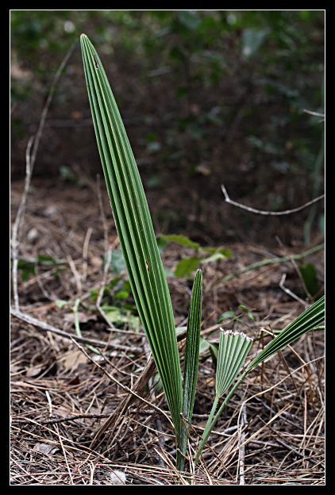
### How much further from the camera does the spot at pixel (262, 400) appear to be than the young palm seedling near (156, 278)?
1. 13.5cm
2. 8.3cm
1. 13.5cm

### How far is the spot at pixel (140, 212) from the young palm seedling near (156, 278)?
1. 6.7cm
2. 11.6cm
1. 6.7cm

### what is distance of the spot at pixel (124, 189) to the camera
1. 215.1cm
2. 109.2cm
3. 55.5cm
3. 55.5cm

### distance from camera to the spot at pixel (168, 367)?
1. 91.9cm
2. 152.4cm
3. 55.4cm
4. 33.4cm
3. 55.4cm

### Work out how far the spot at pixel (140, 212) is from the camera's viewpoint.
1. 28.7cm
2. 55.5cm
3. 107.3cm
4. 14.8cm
2. 55.5cm

